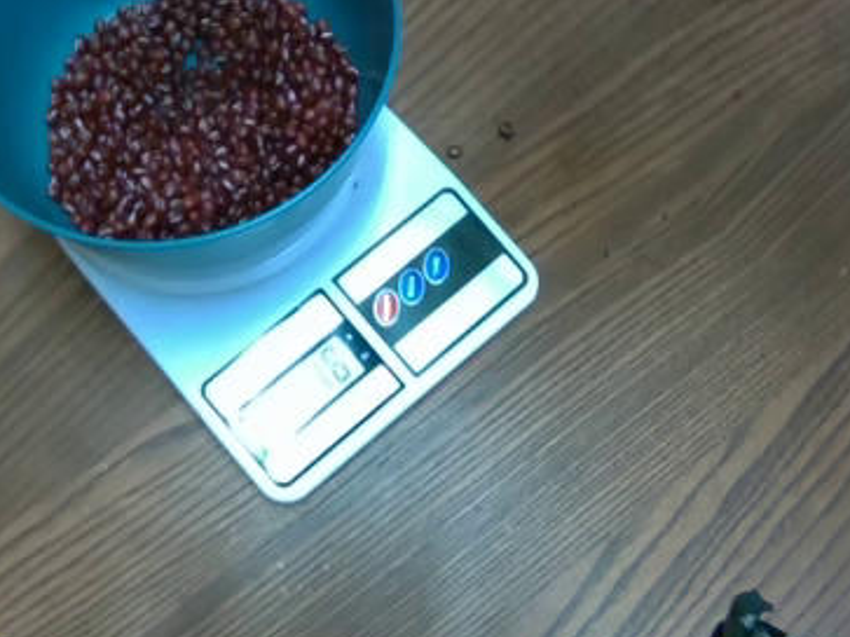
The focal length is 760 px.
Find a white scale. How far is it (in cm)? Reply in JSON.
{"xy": [300, 340], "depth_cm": 32.6}
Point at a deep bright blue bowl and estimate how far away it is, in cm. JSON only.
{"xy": [15, 5], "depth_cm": 29.9}
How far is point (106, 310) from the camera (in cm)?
35.4
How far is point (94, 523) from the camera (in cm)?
33.1
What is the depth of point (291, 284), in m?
0.330
